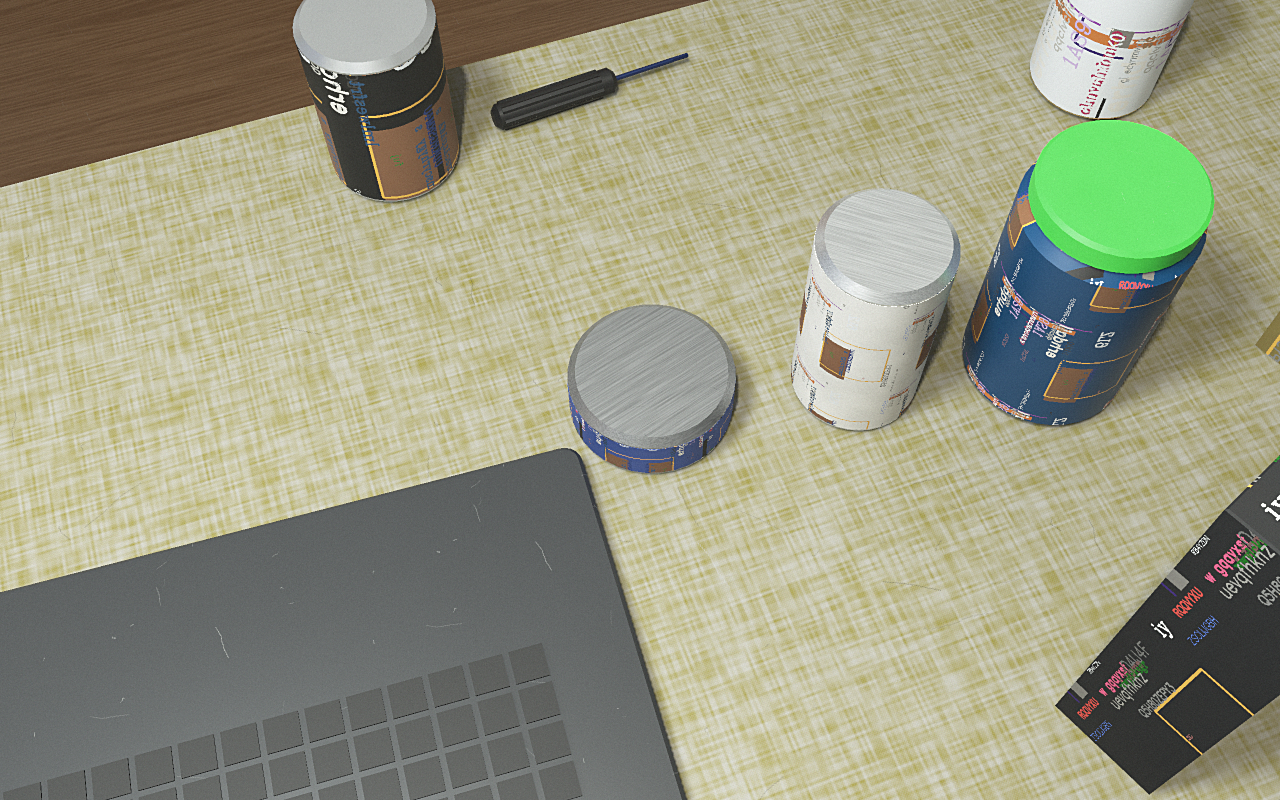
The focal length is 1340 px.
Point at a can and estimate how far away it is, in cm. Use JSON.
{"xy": [872, 306], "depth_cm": 59.3}
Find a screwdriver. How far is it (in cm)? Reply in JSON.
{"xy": [562, 95], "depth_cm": 79.1}
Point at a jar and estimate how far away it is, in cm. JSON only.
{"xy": [1085, 269], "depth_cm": 58.4}
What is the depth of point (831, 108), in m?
0.81
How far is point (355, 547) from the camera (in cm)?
64.8
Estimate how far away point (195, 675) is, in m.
0.62
